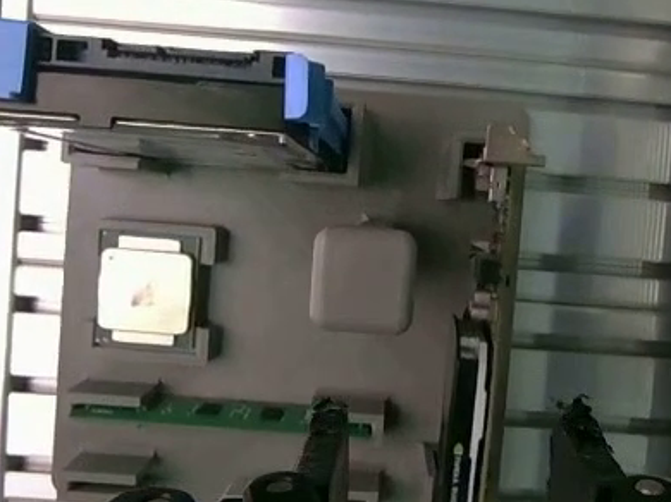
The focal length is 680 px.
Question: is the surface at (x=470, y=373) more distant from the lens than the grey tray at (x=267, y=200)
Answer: no

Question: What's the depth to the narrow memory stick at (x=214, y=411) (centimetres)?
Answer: 33

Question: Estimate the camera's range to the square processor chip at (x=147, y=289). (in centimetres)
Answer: 32

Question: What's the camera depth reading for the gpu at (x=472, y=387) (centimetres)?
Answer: 25

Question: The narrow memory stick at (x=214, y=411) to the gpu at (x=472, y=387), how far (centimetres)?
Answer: 13

